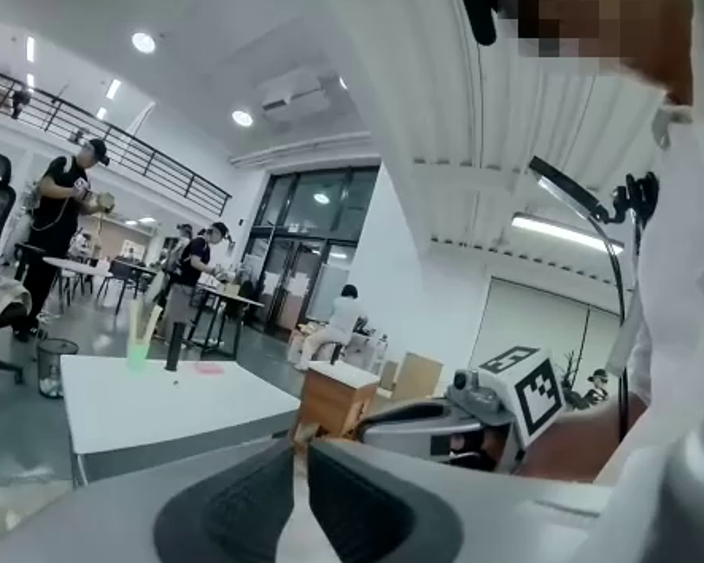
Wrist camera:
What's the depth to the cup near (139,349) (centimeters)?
52

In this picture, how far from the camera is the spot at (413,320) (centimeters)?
397

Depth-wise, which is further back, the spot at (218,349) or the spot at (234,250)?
spot at (234,250)

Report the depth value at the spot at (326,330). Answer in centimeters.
327

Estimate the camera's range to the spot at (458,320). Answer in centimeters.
375

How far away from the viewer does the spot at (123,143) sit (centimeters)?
380

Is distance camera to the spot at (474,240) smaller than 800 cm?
Yes.

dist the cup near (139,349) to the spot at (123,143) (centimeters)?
662

